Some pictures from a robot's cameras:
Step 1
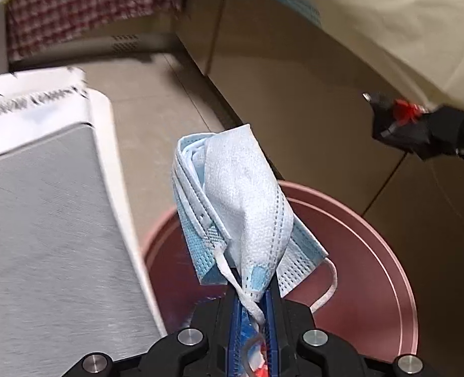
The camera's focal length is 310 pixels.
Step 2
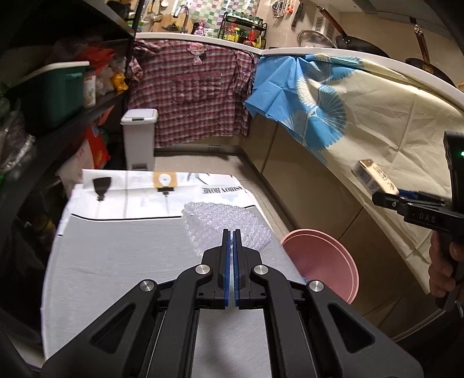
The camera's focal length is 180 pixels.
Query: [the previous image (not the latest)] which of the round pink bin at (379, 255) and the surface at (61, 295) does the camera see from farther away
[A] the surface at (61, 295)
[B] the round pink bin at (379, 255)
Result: B
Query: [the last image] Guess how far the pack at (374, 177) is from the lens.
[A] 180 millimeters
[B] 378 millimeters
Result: A
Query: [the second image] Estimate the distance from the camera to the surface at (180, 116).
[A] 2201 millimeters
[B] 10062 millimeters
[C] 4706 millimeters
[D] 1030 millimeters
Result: D
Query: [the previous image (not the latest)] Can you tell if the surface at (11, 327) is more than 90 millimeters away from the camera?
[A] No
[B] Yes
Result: B
